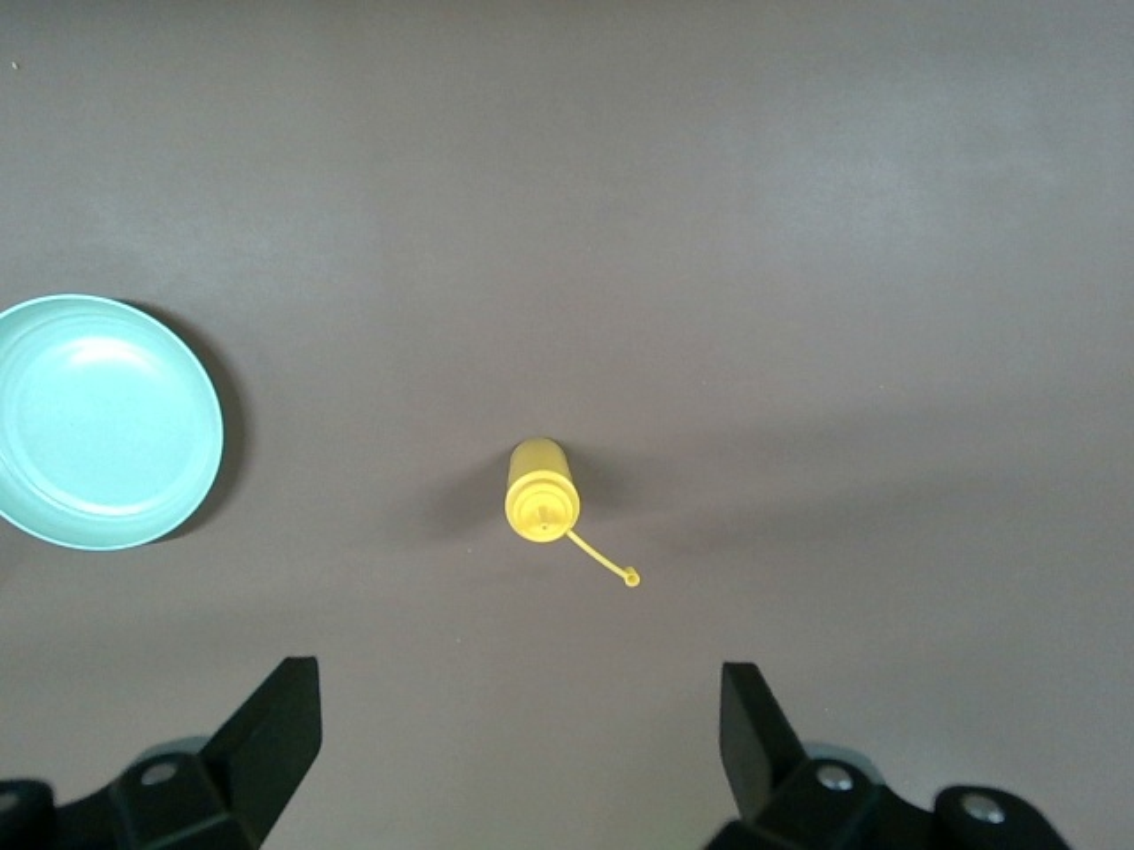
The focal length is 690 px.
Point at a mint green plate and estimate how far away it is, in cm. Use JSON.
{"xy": [112, 429], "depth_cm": 53.9}
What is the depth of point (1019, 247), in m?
0.577
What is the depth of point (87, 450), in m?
0.541
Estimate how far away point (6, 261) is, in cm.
51.9
